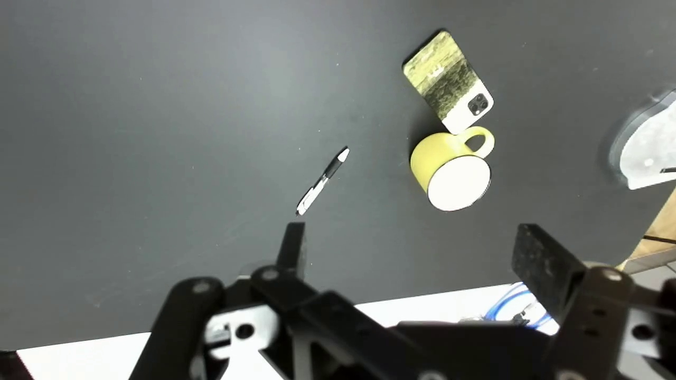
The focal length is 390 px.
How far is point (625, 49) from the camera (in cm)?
58.6
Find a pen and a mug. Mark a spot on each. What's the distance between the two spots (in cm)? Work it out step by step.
Pen: pixel (303, 205), depth ≈ 61.4 cm
Mug: pixel (449, 167), depth ≈ 52.7 cm
Gap in the image plane ≈ 21.3 cm
Depth gap = 61.4 − 52.7 = 8.7 cm
Straight-line distance = √(gap in the image plane² + depth gap²) = √(21.3² + 8.7²) = 23.0 cm
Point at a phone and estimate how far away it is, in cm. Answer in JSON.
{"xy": [440, 73], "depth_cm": 53.0}
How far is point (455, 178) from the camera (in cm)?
54.1
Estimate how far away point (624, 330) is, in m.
0.086
